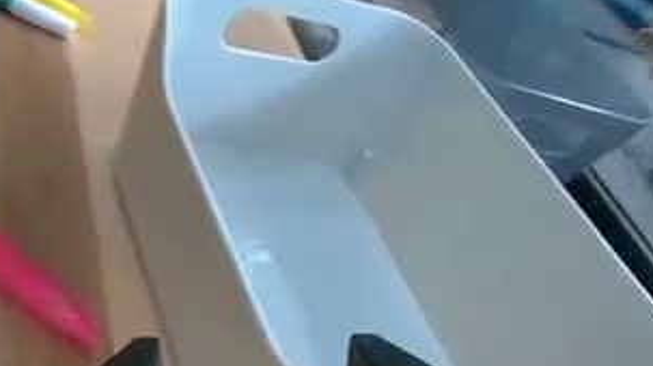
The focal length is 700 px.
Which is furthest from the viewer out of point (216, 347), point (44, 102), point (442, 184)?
point (442, 184)

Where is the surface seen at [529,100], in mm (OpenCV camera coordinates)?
(90, -37, 346)

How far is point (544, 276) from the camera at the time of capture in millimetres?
271

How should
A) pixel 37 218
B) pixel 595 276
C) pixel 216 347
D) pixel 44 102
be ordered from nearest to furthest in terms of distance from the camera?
pixel 216 347 → pixel 37 218 → pixel 595 276 → pixel 44 102

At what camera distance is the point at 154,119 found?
0.781 feet

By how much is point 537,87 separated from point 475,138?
6.70 inches

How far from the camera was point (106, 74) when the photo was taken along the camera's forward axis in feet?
1.054

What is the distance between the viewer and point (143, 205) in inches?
9.84

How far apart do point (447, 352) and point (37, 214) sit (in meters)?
0.171

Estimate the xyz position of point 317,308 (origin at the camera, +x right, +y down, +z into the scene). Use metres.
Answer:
(-0.004, 0.051, 0.279)

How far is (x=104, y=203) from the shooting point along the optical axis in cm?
26.1

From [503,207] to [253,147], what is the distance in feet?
0.367

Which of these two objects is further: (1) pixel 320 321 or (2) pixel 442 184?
(2) pixel 442 184

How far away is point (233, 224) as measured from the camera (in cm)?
28.9

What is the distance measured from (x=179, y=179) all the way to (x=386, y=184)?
138 millimetres

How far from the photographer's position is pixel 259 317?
0.594 ft

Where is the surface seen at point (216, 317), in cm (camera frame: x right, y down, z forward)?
(-3.3, 4.0, 20.1)

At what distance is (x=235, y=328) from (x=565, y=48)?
1.061ft

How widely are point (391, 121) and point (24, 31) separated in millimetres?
176

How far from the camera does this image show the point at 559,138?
37.6cm

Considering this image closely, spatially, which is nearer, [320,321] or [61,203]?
[61,203]

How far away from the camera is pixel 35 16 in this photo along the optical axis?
313 millimetres

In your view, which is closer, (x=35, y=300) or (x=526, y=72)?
(x=35, y=300)
